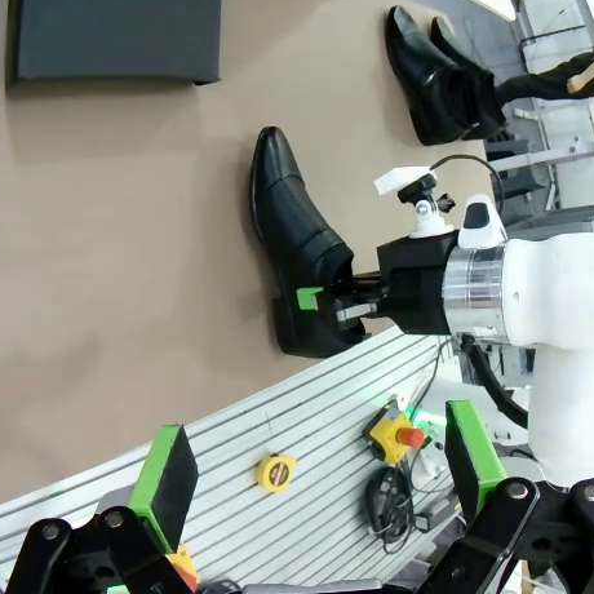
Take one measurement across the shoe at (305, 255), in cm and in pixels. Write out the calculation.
Real span ≈ 27.1 cm
Endpoints: (279, 129), (327, 356)
Apparent span = √((327 - 279)² + (356 - 129)²) = 232 px
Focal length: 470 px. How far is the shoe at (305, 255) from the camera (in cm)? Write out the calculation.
Distance from the camera = focal length × real span / apparent span = 470 × 27.1 / 232 = 54.9 cm
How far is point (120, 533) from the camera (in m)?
0.11
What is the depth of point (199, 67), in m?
0.44
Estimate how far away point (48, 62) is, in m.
0.33
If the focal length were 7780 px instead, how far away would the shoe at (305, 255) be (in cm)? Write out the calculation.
Distance from the camera = focal length × real span / apparent span = 7780 × 27.1 / 232 = 908.8 cm
